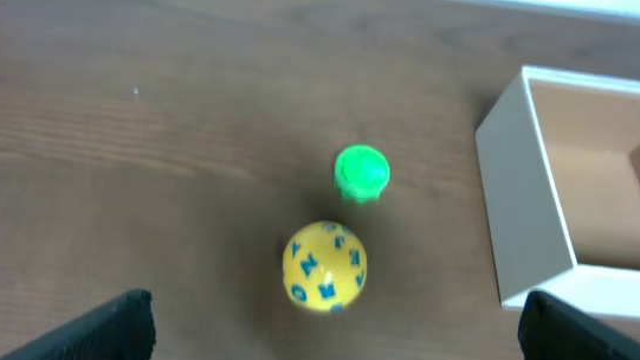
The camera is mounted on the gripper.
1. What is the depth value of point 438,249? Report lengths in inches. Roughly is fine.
I'd say 14in.
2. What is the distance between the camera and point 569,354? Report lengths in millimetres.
78mm.
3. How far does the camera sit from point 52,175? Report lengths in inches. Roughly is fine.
14in from the camera.
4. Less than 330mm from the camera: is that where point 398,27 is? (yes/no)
No.
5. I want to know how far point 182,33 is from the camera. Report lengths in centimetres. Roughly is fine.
Approximately 46cm.
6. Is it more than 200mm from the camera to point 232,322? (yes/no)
Yes.
